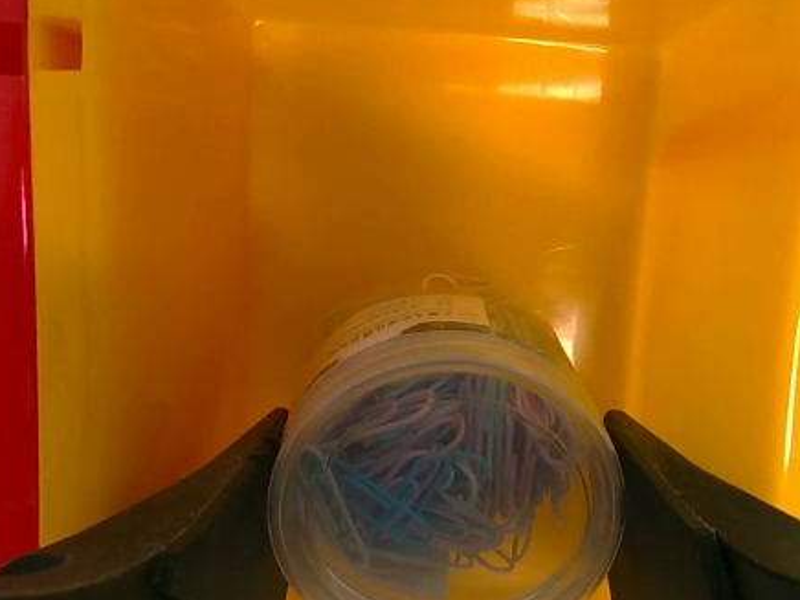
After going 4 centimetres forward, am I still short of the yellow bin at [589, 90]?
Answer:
yes
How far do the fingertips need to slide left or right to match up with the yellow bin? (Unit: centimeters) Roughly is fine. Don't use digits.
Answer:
three centimetres to the right
